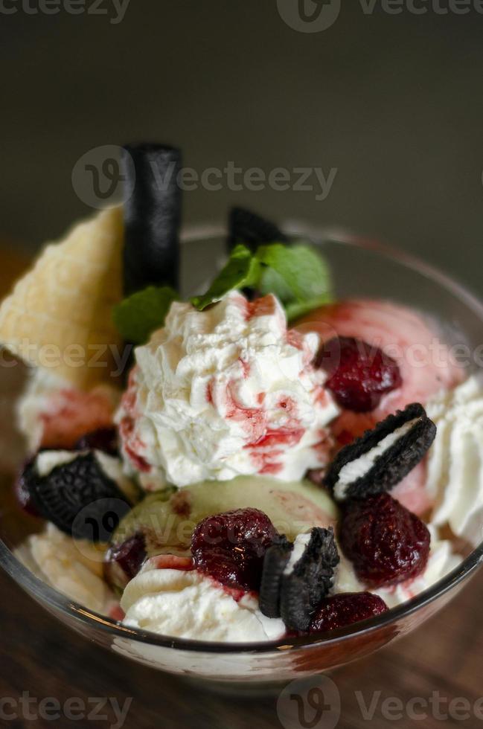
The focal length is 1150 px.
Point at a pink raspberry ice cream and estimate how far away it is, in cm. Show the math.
Location: (410, 360)
Edges: (368, 300), (431, 504)
Size in the image = √((431 - 368)² + (504 - 300)²) = 214 px
Physical size ≈ 6.1 cm
Distance from the camera = focal length × physical size / size in the image = 1150 × 6.1 / 214 = 32.8 cm
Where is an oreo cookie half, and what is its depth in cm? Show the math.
Location: (382, 454)
Edges: (333, 493), (428, 419)
Size in the image = √((428 - 333)² + (493 - 419)²) = 120 px
Physical size ≈ 3.0 cm
Distance from the camera = focal length × physical size / size in the image = 1150 × 3.0 / 120 = 28.8 cm
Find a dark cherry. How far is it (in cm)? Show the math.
Location: (383, 540)
Edges: (348, 503), (417, 575)
Size in the image = √((417 - 348)² + (575 - 503)²) = 100 px
Physical size ≈ 2.5 cm
Distance from the camera = focal length × physical size / size in the image = 1150 × 2.5 / 100 = 28.8 cm
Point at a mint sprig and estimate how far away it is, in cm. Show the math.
Location: (274, 277)
Edges: (191, 299), (330, 277)
Size in the image = √((330 - 191)² + (299 - 277)²) = 141 px
Physical size ≈ 4.1 cm
Distance from the camera = focal length × physical size / size in the image = 1150 × 4.1 / 141 = 33.4 cm
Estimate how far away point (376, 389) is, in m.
0.31
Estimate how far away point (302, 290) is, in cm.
34.0
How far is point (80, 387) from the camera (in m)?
0.35
